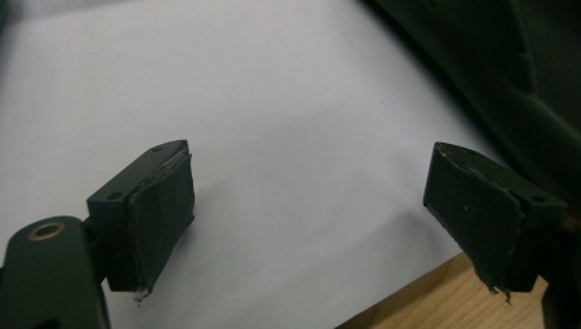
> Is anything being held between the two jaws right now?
No, nothing
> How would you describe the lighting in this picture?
The lighting is soft and rather dim, with faint shadows on the pale surface.
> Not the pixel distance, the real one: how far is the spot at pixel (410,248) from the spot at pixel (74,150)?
5.2 in
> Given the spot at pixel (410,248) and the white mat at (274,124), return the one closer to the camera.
the spot at pixel (410,248)
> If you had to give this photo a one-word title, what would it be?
Gripper
